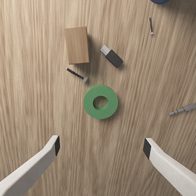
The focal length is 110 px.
Q1. In the image, to point at the block, up or down for the end effector?
A1. up

Q2. For this image, determine the depth of the bolt @ [78, 75]. In meters, please. Number only.
A2. 0.226

Q3. To grab the bolt @ [78, 75], do I steer left or right?
A3. left

Q4. What lateral and vertical jog brings the TCP onto the line toward the plug @ [112, 56]? In meters, please.
A4. 0.023 right, 0.107 up

